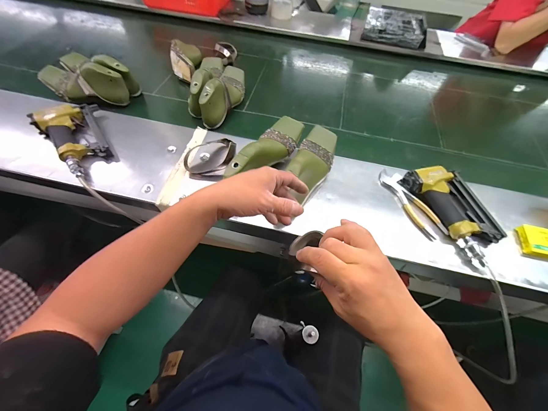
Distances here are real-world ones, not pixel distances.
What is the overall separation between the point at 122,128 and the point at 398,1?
6.637ft

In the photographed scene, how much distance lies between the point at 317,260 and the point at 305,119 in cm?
59.5

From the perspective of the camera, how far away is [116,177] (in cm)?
56.0

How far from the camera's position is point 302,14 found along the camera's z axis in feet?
4.137

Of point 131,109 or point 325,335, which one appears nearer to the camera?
point 325,335

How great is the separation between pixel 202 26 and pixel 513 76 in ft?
4.733

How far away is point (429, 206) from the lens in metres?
0.533

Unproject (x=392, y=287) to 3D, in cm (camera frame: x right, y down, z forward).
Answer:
(12.1, 8.4, 24.3)

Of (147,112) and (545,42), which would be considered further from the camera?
(545,42)

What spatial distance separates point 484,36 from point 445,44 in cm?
17.3

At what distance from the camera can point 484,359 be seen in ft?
2.221

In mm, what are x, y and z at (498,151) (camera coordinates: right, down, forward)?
(1065, -258, 1133)

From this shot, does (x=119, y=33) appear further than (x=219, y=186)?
Yes

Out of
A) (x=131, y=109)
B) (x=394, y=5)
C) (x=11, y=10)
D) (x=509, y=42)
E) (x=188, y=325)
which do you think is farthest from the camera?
(x=394, y=5)

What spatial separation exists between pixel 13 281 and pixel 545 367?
1.273m

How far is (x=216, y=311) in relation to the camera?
56.7 centimetres

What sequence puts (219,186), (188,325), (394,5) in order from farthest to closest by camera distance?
1. (394,5)
2. (188,325)
3. (219,186)

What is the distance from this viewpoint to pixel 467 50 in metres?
1.021

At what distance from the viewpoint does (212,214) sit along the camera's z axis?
1.021 feet

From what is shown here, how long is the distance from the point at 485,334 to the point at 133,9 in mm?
1731

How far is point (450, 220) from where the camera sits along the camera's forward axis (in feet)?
1.651

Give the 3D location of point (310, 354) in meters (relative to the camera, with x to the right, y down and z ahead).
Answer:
(0.088, 0.357, 0.570)

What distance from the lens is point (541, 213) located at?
57.5 centimetres
